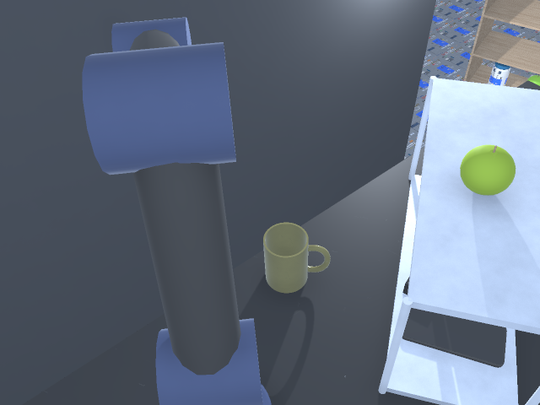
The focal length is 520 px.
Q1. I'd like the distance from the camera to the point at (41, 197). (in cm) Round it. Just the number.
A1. 96

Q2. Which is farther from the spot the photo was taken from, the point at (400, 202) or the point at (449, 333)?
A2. point at (400, 202)

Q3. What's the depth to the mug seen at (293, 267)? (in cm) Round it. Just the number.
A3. 83

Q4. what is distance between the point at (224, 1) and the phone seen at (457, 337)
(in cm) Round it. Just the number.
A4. 71

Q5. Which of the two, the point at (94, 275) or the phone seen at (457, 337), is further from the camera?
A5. point at (94, 275)

